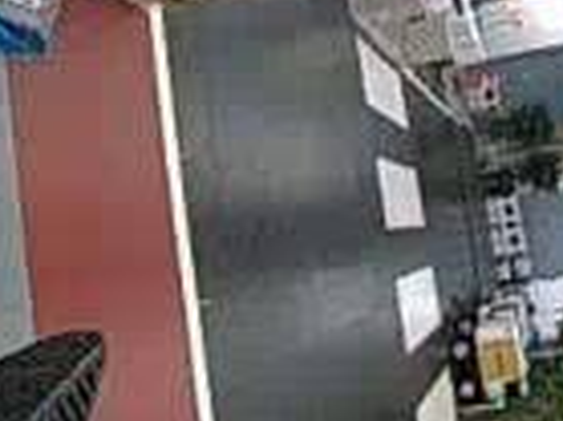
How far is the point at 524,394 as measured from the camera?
28.831 ft

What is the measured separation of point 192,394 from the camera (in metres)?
2.957

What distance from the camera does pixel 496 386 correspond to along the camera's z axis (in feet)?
28.131

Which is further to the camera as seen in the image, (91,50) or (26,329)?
(91,50)

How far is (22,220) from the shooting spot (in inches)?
86.42

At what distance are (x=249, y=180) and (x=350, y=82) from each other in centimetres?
260.1

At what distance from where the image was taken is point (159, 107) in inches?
119.67

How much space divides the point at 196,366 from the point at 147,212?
1.802 feet

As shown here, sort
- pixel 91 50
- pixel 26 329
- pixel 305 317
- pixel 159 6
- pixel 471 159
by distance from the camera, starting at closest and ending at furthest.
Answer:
1. pixel 26 329
2. pixel 91 50
3. pixel 159 6
4. pixel 305 317
5. pixel 471 159

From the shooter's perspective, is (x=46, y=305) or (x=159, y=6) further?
(x=159, y=6)

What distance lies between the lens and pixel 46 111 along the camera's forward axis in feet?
7.734

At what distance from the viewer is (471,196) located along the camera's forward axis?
12144mm

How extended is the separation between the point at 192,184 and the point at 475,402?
638.0cm

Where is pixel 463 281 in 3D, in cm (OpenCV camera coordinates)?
(225.2, 87.7, 1079.7)

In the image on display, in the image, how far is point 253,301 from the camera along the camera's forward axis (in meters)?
3.631

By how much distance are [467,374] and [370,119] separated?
3353 mm

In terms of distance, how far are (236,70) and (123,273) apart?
4.834ft

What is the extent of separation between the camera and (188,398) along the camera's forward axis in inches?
115.47

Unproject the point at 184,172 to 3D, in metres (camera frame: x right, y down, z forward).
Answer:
(-0.320, -0.140, 3.160)

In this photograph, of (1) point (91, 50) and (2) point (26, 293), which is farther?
(1) point (91, 50)

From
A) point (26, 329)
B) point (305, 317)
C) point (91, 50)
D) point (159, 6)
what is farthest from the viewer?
point (305, 317)

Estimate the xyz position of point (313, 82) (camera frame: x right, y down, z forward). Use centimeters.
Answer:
(19.7, -74.4, 514.2)

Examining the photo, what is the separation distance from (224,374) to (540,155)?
9.411 meters
